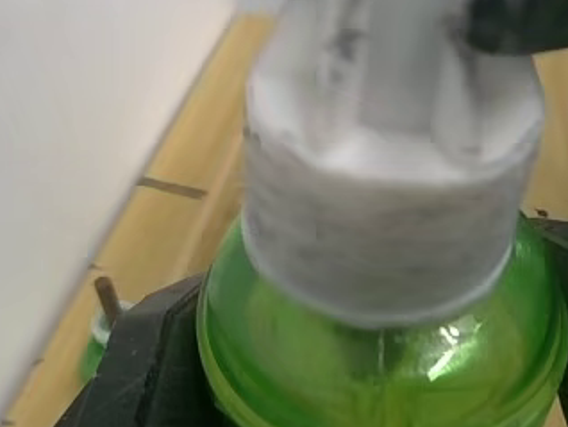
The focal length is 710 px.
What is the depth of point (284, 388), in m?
0.070
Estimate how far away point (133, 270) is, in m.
0.347
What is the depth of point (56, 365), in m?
0.319
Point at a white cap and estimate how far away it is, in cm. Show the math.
Pixel: (393, 143)
Edges: (262, 55), (532, 67)
Apparent size = sqrt((532 - 262)**2 + (67 - 55)**2) = 270 px
Physical size ~ 2.4 cm
Distance = focal length * physical size / apparent size = 710 * 2.4 / 270 = 6.3 cm
